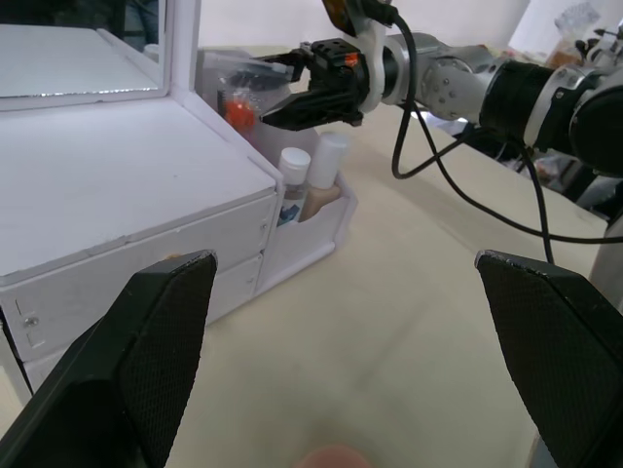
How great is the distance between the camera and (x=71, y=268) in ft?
0.539

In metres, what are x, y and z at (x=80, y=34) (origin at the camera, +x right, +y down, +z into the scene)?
(-0.187, -0.160, 0.309)

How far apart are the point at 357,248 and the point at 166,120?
23.1 cm

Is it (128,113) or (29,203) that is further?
(128,113)

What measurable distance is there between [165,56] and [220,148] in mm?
81

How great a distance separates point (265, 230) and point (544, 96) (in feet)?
0.774

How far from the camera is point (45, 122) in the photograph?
231mm

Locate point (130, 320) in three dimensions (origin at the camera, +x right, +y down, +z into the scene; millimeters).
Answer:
(-30, 15, 64)

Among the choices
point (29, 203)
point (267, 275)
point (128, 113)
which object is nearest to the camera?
point (29, 203)

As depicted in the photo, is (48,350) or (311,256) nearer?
(48,350)

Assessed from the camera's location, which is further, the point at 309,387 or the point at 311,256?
the point at 311,256

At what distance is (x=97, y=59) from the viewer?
288 millimetres

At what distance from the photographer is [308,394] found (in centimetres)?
27.2

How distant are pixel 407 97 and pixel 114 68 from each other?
240mm

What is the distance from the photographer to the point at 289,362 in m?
0.288

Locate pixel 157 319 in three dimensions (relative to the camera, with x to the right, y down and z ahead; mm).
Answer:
(-27, 15, 67)

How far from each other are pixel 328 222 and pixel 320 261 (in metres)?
0.050

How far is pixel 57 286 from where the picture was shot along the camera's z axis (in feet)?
0.539

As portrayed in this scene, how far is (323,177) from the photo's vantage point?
0.326 m

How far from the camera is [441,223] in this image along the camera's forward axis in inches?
19.31

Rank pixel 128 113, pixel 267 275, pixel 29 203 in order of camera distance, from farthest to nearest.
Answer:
pixel 267 275 > pixel 128 113 > pixel 29 203

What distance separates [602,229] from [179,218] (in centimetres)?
66.4

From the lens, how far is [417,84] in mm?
340
